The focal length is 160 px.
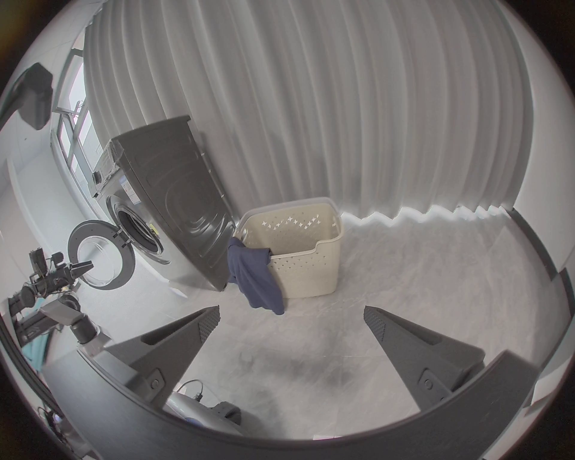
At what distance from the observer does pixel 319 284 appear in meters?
0.589

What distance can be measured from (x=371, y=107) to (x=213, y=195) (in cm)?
87.9

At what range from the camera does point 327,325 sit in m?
0.549

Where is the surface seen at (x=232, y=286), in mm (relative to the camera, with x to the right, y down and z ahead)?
(-303, 320, 806)

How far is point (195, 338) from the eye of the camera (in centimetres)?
6.8

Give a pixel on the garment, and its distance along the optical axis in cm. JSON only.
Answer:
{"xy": [253, 278], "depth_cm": 48.4}

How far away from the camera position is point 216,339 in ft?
1.916

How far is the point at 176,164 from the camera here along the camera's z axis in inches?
20.98

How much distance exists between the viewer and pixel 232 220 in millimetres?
907

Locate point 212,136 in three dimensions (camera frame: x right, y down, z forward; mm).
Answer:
(-426, -529, 754)

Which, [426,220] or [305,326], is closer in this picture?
[305,326]

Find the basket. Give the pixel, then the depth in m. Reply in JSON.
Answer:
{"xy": [301, 269], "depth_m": 0.518}

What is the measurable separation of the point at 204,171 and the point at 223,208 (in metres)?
0.232

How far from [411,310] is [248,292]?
2.169 ft

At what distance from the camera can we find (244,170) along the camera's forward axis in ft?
3.104

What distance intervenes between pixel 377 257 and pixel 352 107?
0.743 metres

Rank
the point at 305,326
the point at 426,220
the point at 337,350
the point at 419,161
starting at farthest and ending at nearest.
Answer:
the point at 426,220
the point at 419,161
the point at 305,326
the point at 337,350

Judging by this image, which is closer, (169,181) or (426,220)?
(169,181)

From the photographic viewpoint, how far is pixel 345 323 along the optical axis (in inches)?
21.10
